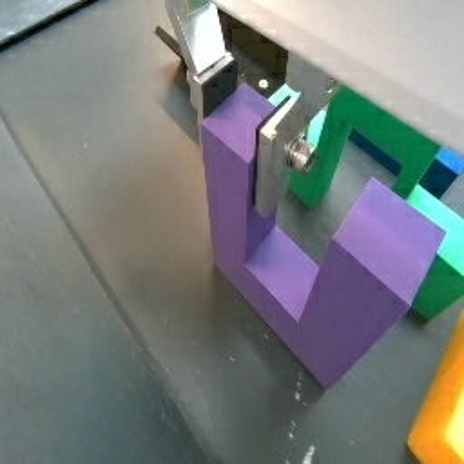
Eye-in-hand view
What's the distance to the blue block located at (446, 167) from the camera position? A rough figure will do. 21cm
